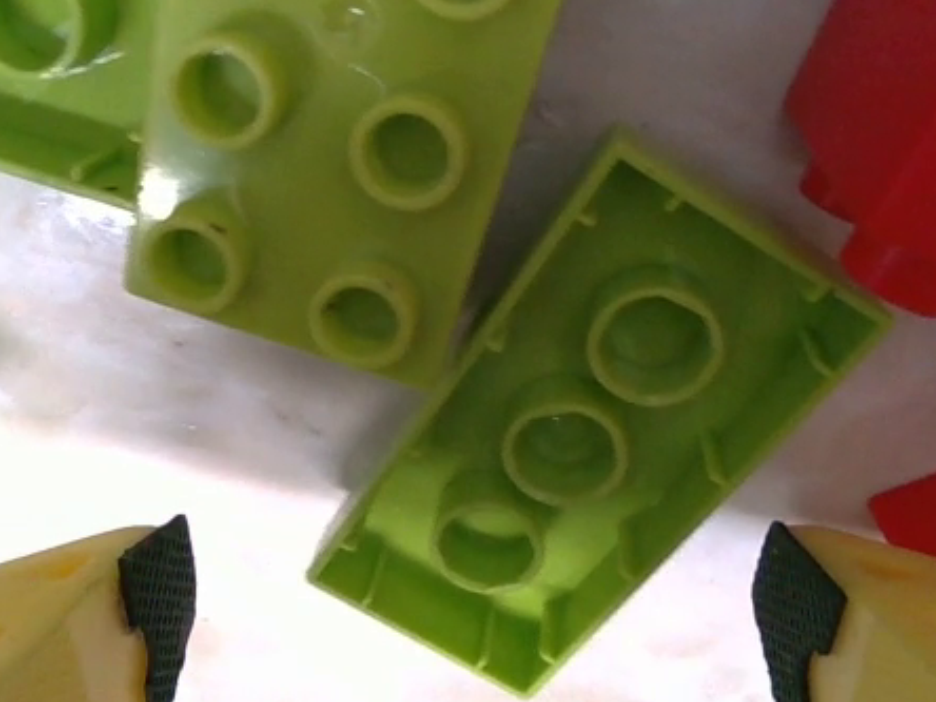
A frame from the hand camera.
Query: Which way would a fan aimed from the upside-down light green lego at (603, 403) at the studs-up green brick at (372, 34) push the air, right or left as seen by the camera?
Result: left
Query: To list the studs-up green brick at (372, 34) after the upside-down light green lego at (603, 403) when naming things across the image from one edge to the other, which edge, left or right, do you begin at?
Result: right
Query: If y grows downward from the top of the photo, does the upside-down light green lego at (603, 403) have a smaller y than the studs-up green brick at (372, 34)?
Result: no
